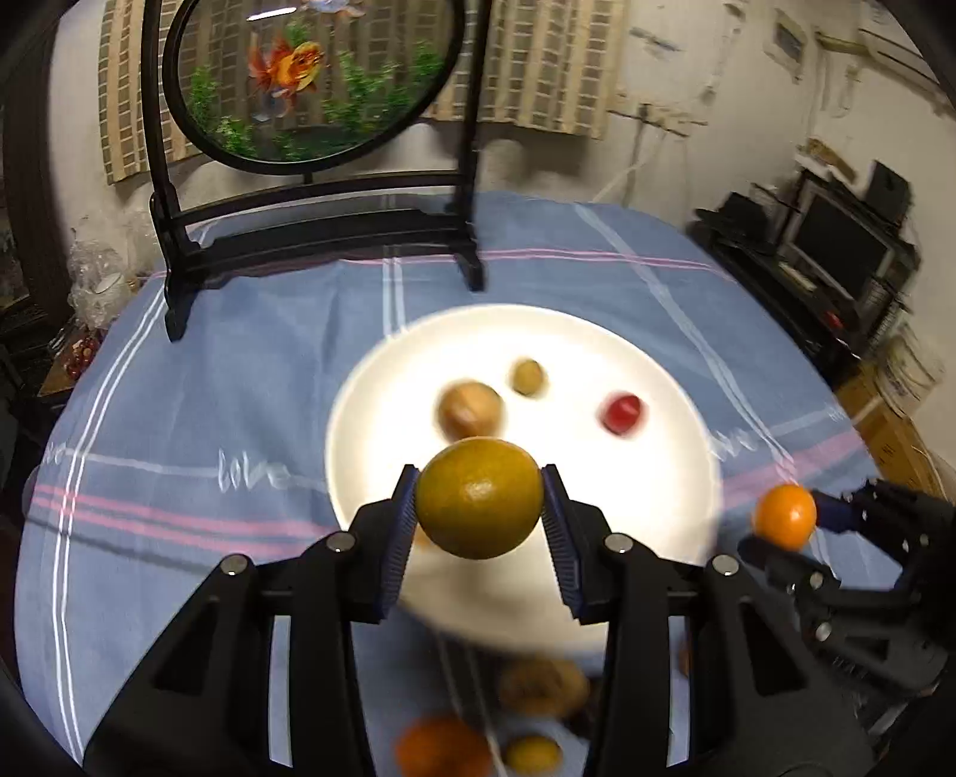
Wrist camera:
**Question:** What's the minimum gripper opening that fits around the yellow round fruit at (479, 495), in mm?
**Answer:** 36 millimetres

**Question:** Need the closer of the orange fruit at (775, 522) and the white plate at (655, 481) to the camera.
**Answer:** The orange fruit

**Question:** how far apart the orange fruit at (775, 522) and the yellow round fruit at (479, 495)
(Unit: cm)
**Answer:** 14.3 centimetres

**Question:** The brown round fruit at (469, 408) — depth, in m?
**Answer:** 0.226 metres

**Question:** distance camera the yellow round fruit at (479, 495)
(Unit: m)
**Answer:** 0.095 metres

